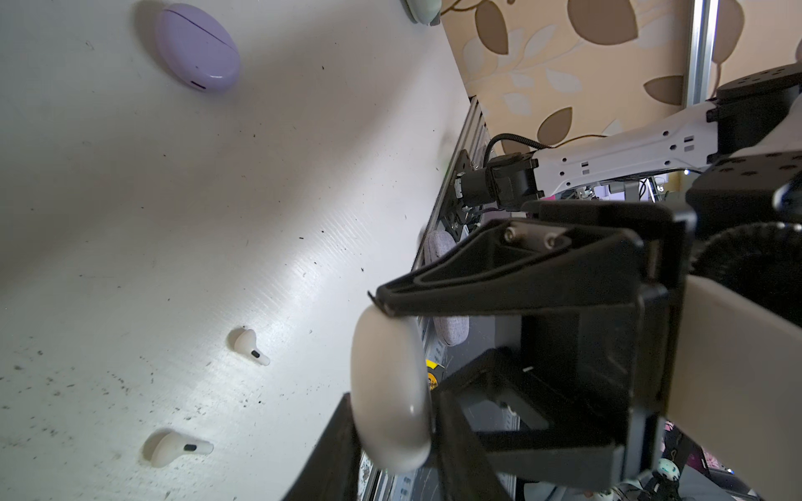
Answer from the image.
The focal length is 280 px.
Which horizontal and vertical shift centers the end effector on the white round charging case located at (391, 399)? Go 0.2 centimetres to the left and 2.3 centimetres up.
